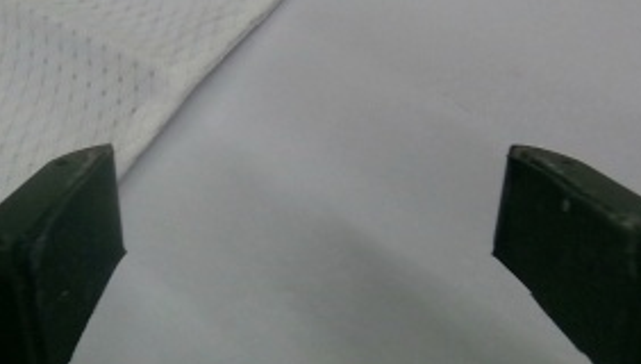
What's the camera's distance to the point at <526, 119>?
16.4 centimeters.
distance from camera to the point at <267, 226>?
14.6 centimeters.
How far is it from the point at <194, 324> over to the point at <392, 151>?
7.8 centimeters.
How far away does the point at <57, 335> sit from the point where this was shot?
6.8 centimeters.
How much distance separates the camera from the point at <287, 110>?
16.4 centimeters.
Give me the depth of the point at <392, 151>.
15.8 centimeters.
